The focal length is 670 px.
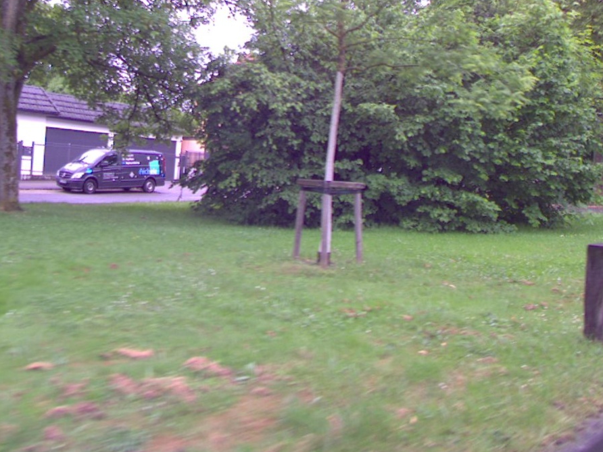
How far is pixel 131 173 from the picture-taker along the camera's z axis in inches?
1118

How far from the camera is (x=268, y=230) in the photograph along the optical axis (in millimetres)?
13333

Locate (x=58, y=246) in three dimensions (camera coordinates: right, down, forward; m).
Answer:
(-3.13, 0.28, 8.38)

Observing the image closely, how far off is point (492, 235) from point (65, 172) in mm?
18696

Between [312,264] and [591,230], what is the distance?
33.0 ft

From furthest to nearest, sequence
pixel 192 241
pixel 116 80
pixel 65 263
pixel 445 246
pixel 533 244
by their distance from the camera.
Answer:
1. pixel 116 80
2. pixel 533 244
3. pixel 445 246
4. pixel 192 241
5. pixel 65 263

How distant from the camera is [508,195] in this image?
15.5 meters

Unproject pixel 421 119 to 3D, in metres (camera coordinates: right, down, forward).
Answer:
(2.41, -2.11, 14.10)

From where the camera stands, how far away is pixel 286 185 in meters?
15.1

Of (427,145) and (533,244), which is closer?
(533,244)

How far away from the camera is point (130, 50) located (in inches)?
682

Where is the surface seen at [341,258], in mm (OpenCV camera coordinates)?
(477, 385, 8769)

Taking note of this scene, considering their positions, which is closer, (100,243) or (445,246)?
(100,243)

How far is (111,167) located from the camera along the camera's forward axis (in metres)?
27.7

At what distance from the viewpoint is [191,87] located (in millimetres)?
18843

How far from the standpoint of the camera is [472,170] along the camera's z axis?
1535 centimetres

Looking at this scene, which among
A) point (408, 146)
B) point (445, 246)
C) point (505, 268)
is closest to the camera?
point (505, 268)

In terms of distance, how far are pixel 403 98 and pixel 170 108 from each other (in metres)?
7.94

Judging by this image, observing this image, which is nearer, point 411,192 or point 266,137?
point 411,192

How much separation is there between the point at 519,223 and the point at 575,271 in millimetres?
6694

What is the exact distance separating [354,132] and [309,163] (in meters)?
1.92

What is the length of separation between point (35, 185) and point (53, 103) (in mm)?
7374

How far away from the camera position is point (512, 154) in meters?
16.5
